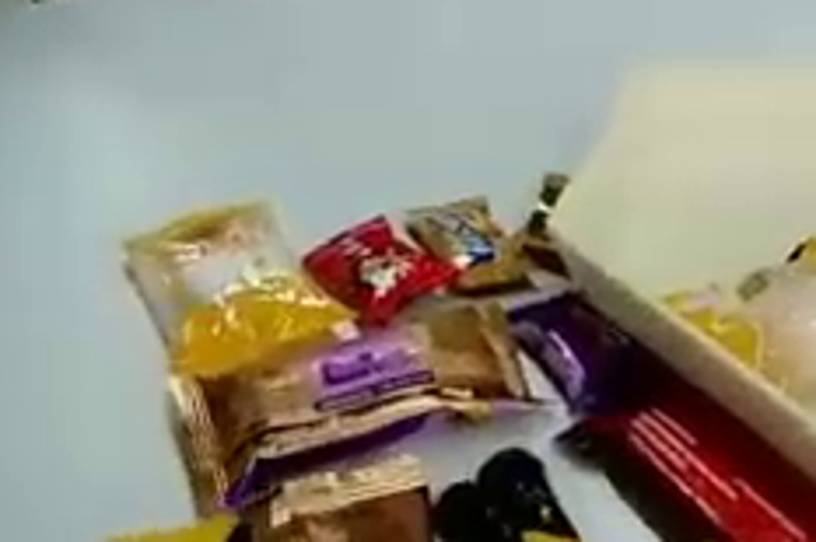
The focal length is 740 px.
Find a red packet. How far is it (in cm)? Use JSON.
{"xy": [369, 267], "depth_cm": 21.0}
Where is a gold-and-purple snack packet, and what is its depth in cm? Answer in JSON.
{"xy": [267, 424], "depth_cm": 16.0}
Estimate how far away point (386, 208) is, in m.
0.255
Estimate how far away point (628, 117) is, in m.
0.232
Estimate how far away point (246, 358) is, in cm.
17.9
